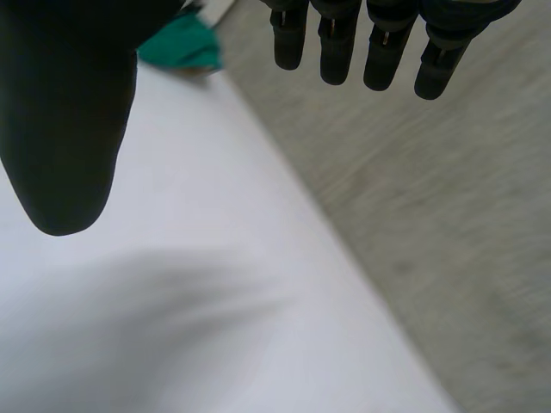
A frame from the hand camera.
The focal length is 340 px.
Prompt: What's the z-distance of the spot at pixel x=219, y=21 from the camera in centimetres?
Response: About 91.8 cm from the camera.

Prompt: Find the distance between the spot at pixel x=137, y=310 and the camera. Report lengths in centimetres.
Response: The camera is 23.2 cm from the spot at pixel x=137, y=310.

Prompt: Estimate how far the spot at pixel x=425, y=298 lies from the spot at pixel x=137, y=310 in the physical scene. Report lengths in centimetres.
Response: Close to 51.7 cm.

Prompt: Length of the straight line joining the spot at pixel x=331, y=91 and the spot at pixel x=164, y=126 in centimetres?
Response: I'd say 41.8 cm.

